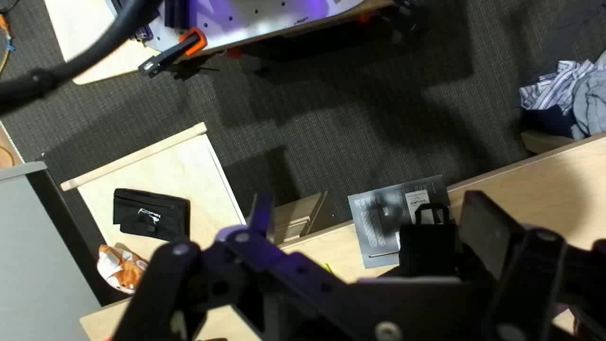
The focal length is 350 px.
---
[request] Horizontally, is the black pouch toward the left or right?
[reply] left
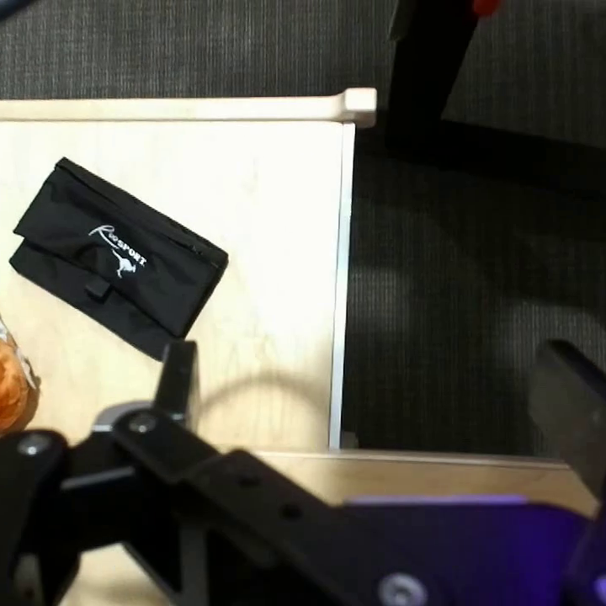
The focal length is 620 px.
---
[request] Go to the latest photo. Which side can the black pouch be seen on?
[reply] left
